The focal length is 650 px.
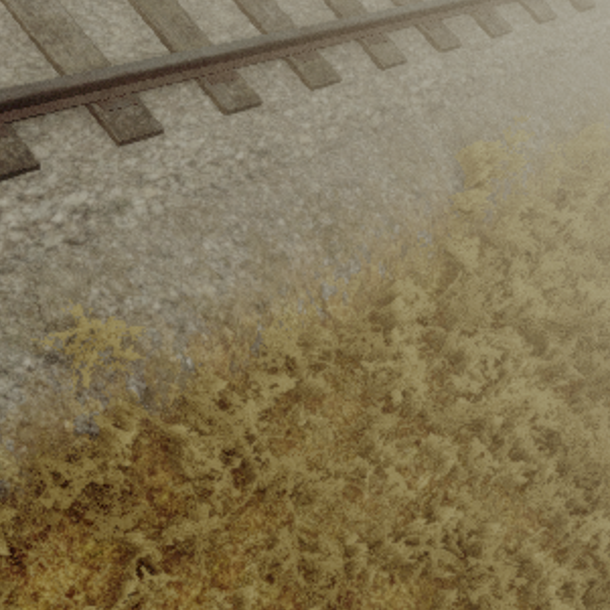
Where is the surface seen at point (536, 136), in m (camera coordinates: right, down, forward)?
(2.83, -1.96, 8.28)

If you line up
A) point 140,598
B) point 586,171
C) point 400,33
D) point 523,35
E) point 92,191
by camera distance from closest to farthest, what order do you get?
point 140,598 → point 92,191 → point 400,33 → point 586,171 → point 523,35

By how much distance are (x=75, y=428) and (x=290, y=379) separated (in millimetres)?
1665

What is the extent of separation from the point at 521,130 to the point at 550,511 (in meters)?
4.58

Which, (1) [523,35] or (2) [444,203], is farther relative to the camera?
(1) [523,35]

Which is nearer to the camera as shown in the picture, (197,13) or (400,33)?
(197,13)

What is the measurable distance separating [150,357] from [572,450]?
153 inches

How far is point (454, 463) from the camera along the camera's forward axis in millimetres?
5487

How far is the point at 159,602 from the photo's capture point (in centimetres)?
408

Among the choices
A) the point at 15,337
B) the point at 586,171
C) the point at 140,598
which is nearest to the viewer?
the point at 140,598

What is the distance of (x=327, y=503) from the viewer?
15.4 feet

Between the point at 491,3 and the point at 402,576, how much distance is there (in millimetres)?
7398

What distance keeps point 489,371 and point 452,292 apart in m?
1.07

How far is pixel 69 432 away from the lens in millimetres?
4238

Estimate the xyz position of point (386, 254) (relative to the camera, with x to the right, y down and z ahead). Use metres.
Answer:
(0.78, -0.42, 6.29)

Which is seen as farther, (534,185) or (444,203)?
(534,185)

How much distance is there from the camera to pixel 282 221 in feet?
18.9

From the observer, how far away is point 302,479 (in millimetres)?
4675

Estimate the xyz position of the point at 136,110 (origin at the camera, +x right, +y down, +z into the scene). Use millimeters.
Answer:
(-1328, -1478, 5515)

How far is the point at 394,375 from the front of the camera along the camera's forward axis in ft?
18.0

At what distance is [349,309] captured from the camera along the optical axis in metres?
6.00

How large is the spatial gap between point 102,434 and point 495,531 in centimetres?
316

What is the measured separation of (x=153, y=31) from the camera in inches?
244
